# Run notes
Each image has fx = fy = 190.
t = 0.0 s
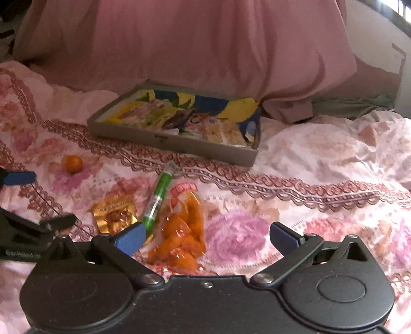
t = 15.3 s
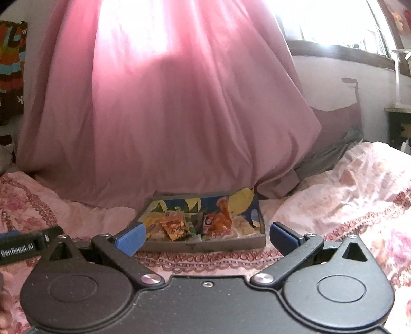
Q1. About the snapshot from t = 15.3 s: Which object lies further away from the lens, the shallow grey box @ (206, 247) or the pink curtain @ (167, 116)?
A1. the pink curtain

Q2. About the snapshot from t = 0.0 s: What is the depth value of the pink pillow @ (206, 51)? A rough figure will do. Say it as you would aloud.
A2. forty-nine centimetres

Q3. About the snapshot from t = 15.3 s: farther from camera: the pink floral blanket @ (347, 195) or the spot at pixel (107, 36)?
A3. the spot at pixel (107, 36)

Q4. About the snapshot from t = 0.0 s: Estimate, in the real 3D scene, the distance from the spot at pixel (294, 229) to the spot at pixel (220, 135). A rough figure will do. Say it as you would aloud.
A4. twenty-one centimetres

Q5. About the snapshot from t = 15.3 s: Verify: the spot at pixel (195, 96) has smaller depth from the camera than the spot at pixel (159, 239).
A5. no

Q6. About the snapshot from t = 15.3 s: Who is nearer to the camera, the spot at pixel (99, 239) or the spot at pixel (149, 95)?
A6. the spot at pixel (99, 239)

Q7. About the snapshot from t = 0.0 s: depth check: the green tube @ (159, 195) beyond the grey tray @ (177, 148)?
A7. no

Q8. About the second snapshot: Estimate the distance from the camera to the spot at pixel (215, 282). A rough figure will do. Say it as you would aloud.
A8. six centimetres

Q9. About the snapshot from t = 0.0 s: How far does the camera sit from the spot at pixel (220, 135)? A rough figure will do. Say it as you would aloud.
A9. thirty-five centimetres

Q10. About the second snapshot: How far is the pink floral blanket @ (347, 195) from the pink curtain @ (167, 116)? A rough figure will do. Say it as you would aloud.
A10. sixty-seven centimetres

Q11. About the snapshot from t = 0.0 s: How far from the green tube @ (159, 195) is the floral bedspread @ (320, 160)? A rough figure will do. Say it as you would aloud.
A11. thirty centimetres

